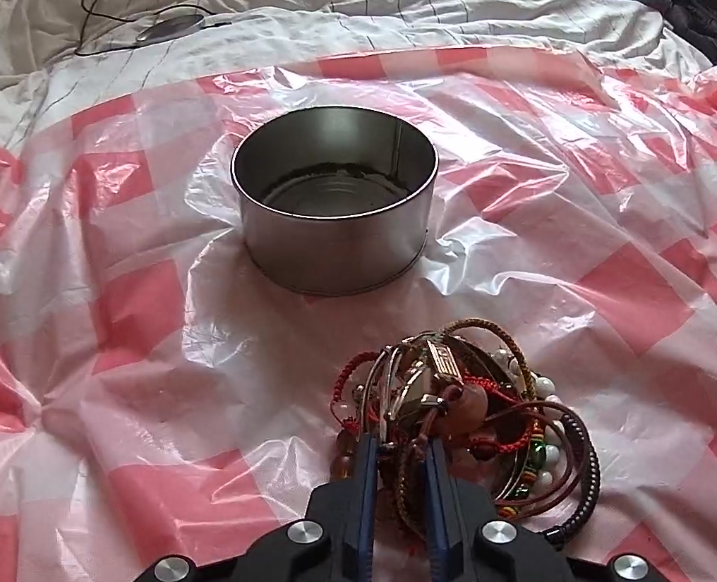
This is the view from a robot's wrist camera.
Q1. From the spot at 579,259, how far is the spot at 553,319 in millimetres?
A1. 46 mm

Q2. What is the distance between the camera and the red-and-white checked plastic sheet located at 43,374 in millimetres? Write "missing" for anything that's not in the picture.
A2. 169 mm

